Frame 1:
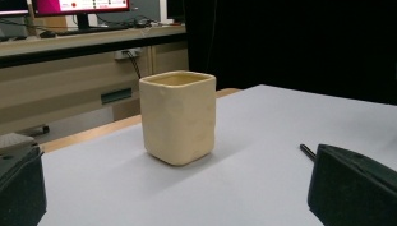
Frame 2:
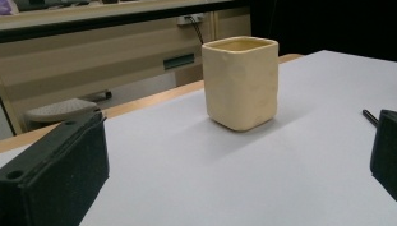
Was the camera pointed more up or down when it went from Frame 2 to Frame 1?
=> up
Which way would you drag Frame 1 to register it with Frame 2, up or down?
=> up
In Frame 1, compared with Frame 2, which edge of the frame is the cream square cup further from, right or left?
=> right
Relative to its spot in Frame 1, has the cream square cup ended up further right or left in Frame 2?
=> right
